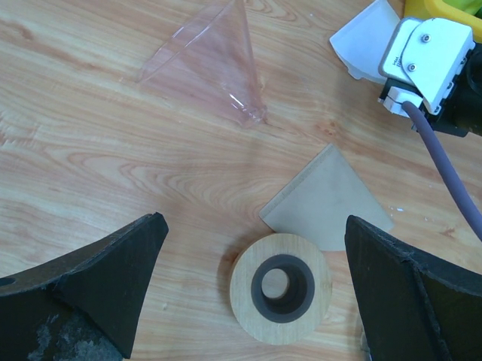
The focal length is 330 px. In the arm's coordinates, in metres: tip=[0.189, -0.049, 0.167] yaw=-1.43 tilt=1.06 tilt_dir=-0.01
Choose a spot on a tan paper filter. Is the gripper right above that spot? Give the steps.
Tan paper filter: at (324, 199)
Going straight down, the gripper lands at: (203, 226)
Gap right in the picture ≈ 0.127 m
Gap up in the picture ≈ 0.031 m
Picture right, in the arm's axes = (cos(yaw), sin(yaw)) = (cos(-1.43), sin(-1.43)) = (0.140, -0.990)
Picture up, in the arm's axes = (-sin(yaw), cos(yaw)) = (0.990, 0.140)
Move = gap right × picture right + gap up × picture up = 0.127 × (0.140, -0.990) + 0.031 × (0.990, 0.140) = (0.048, -0.121) m
Goal = tip + move = (0.189, -0.049) + (0.048, -0.121) = (0.237, -0.170) m
Distance to move = √(0.048² + (-0.121)²) = 0.130 m
Lined up (within 0.02 m)? 0.130 ≥ 0.02, so no
